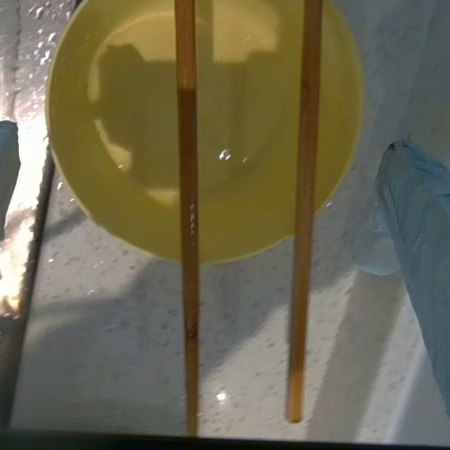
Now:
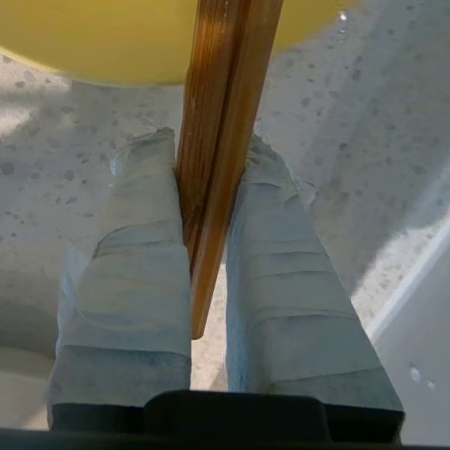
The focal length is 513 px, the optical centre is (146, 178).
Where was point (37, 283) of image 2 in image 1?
[142, 410]
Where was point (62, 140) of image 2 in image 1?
[158, 301]
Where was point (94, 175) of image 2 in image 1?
[180, 324]
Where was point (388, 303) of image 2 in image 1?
[399, 403]
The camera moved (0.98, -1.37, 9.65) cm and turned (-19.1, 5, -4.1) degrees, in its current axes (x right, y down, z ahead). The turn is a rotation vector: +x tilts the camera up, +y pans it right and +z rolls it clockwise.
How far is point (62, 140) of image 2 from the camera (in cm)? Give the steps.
Match in image 1: (158, 301)
Lens distortion: small
Without the rotation = (158, 301) rotated by (19.1, -5, 4.1) degrees = (110, 127)
Disparity in x = 110 - 62 = 48 px
Pixels from centre = 110 - 146 = -36 px
Depth = (focal length * move right - pixels from centre * move ahead) / disparity = (513 * 0.98 - (-36) * 9.65) / 48 = (502.74 - (-347.4)) / 48 = 850.14 / 48 = 17.7 cm
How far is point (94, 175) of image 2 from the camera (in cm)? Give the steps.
Match in image 1: (180, 324)
Lens distortion: small
Without the rotation = (180, 324) rotated by (19.1, -5, 4.1) degrees = (130, 150)
Disparity in x = 130 - 94 = 36 px
Pixels from centre = 130 - 146 = -16 px
Depth = (focal length * move right - pixels from centre * move ahead) / disparity = (513 * 0.98 - (-16) * 9.65) / 36 = (502.74 - (-154.4)) / 36 = 657.14 / 36 = 18.3 cm
